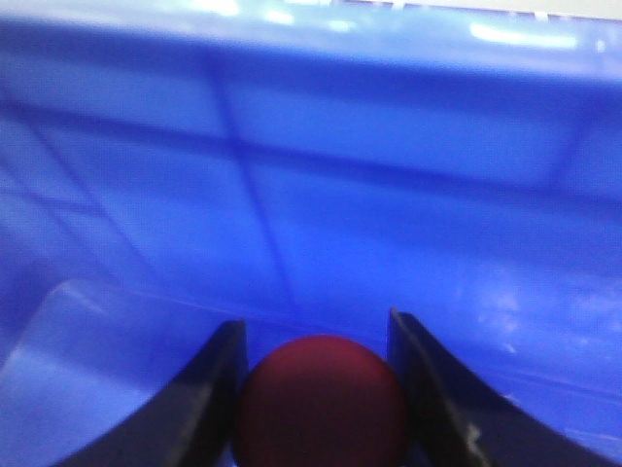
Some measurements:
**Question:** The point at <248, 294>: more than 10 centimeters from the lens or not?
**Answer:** Yes

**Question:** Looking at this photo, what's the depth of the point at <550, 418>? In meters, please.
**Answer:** 0.184

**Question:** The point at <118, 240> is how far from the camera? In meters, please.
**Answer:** 0.185

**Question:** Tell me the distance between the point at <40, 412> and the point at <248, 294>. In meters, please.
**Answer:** 0.107

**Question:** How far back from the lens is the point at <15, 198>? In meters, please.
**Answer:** 0.180

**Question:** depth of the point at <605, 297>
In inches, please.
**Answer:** 4.9

